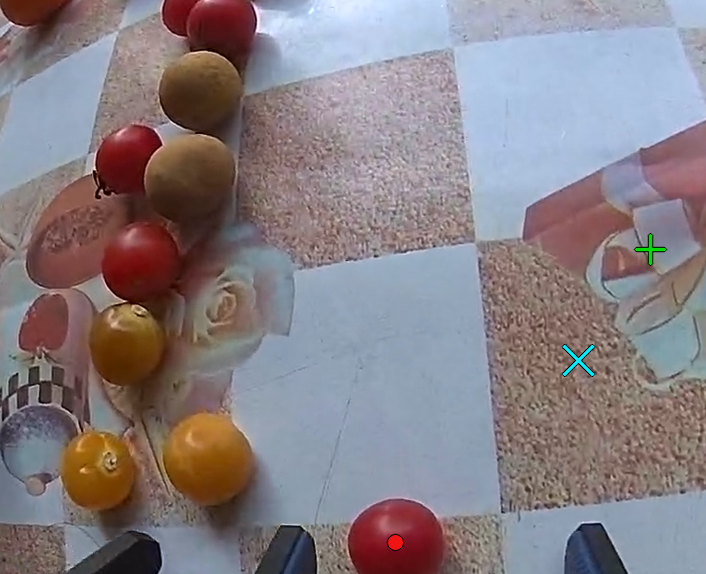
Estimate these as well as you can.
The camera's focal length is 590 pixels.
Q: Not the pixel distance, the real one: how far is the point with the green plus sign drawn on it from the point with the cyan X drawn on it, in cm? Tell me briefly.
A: Roughly 3.2 centimeters in a straight line.
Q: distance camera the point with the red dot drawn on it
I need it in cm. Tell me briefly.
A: Its depth is about 11.1 centimeters.
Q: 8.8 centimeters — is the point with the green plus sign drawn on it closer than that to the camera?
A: No.
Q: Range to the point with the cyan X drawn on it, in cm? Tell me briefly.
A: 12.4 centimeters from the camera.
